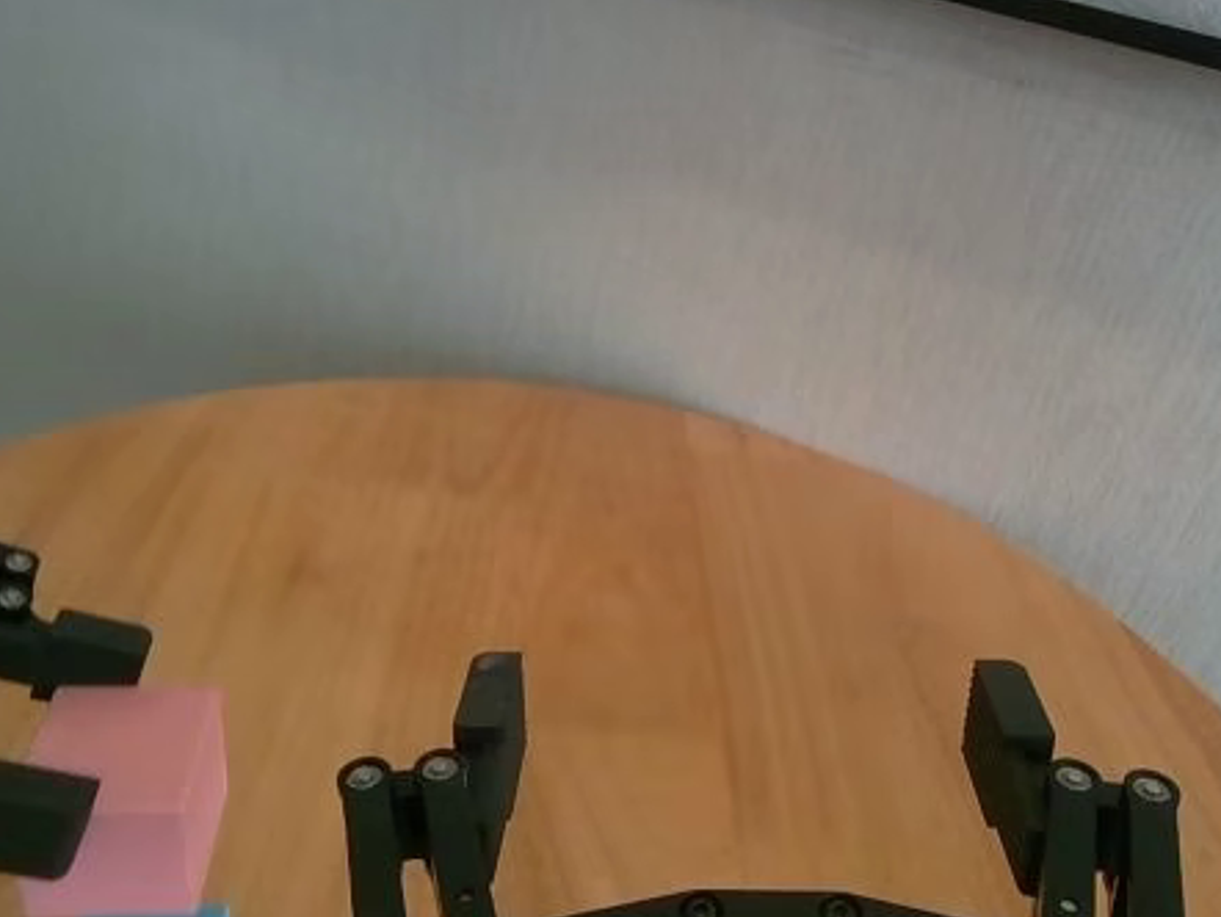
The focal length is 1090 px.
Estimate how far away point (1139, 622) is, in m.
0.548
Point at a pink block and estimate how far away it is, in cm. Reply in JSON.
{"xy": [153, 741], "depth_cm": 20.2}
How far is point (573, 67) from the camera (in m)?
0.570
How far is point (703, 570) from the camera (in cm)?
47.8
